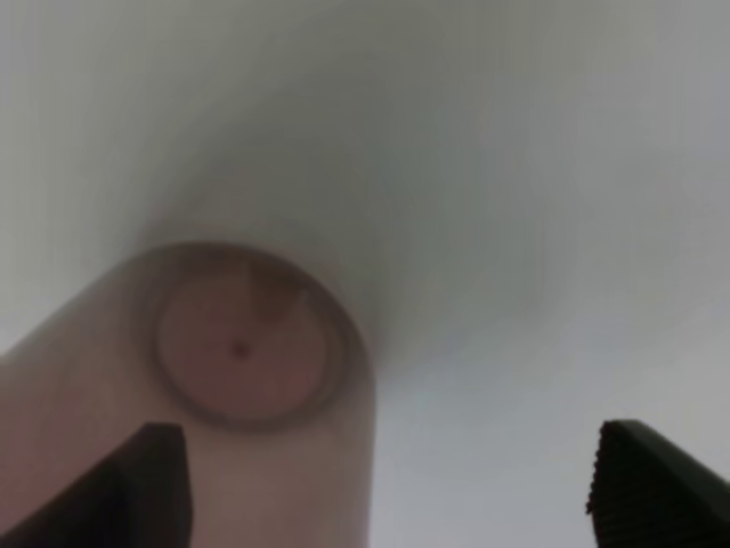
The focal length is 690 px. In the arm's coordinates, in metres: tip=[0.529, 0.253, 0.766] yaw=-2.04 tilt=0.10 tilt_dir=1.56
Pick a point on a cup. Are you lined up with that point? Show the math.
Cup: at (245, 348)
Going straight down, the gripper lands at: (398, 345)
Error right in the image ~ -0.035 m
Error up in the image ~ 0.000 m
Image right, in the arm's axes = (cos(yaw), sin(yaw)) = (cos(-2.04), sin(-2.04)) = (-0.452, -0.892)
Image up, in the arm's axes = (-sin(yaw), cos(yaw)) = (0.892, -0.452)
Move = error right * image right + error up * image up = -0.035 * (-0.452, -0.892) + 0.000 * (0.892, -0.452) = (0.016, 0.031) m
Target = tip + move = (0.529, 0.253) + (0.016, 0.031) = (0.545, 0.284) m
Length of the move = sqrt(0.016**2 + 0.031**2) = 0.035 m
Lined up (within 0.02 m)? 0.035 >= 0.02, so no
